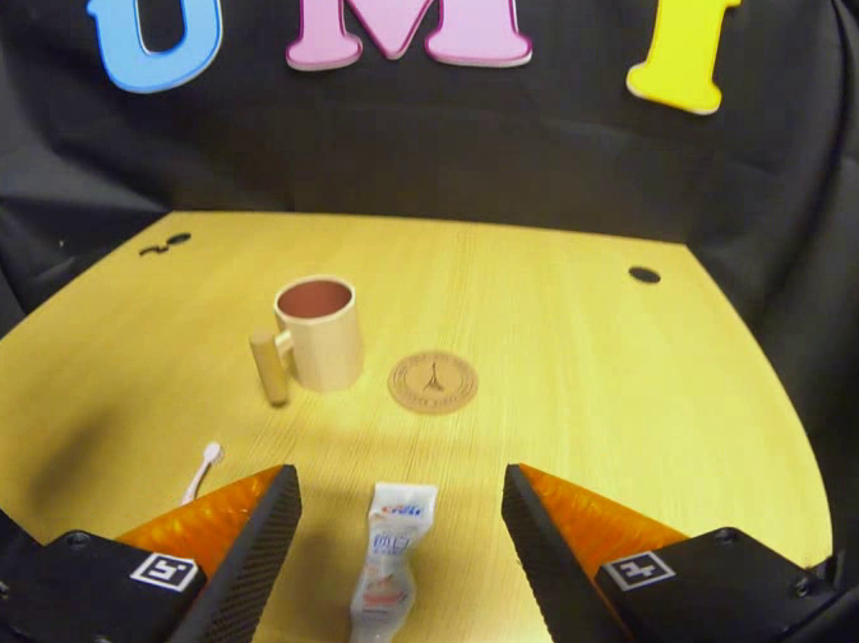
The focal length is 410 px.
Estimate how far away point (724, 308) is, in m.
0.456
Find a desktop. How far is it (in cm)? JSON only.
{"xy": [627, 425], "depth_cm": 32.1}
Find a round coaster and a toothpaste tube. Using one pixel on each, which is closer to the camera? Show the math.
Round coaster: at (433, 382), depth ≈ 38.9 cm
Toothpaste tube: at (386, 567), depth ≈ 22.2 cm
Compare the depths: 22.2 < 38.9
Closer to the camera: toothpaste tube
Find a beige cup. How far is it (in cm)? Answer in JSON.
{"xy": [315, 334], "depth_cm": 34.2}
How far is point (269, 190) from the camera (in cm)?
72.9
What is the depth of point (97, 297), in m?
0.567
